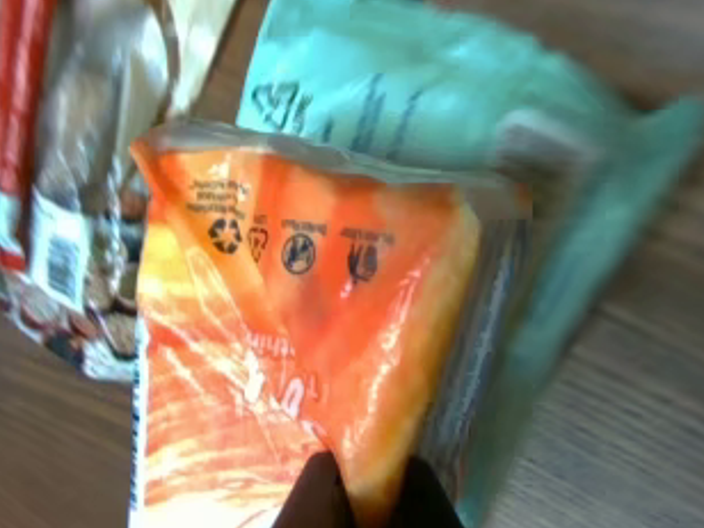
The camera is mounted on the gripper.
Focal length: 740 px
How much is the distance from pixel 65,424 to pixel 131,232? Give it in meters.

About 0.126m apart.

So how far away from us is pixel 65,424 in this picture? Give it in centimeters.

The depth is 35.1cm.

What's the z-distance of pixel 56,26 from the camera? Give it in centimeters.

I'd estimate 26.3cm.

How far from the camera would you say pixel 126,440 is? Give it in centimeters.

About 33.1cm from the camera.

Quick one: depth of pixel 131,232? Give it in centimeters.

It's about 27.4cm away.

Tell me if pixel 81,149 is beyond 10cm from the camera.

yes

